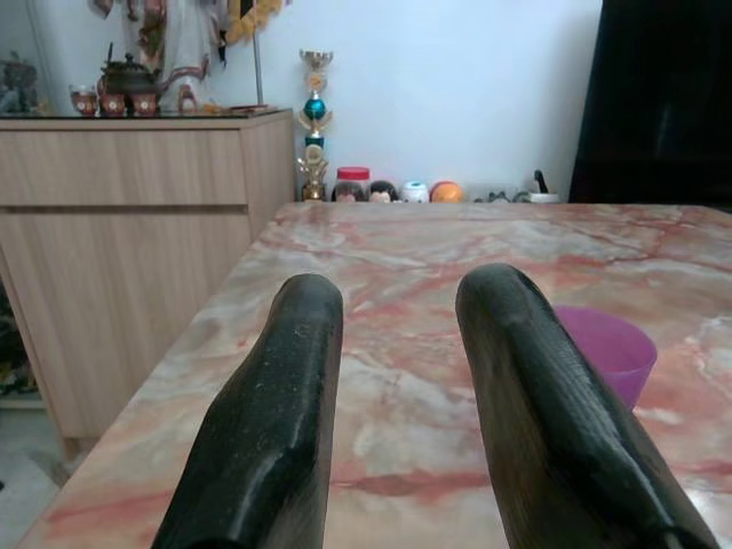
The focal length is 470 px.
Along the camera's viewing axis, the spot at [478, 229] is 0.794 meters out.
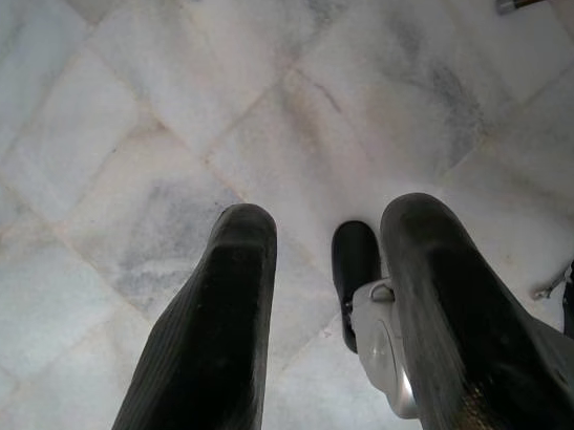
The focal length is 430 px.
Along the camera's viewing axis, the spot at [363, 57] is 0.643 meters out.
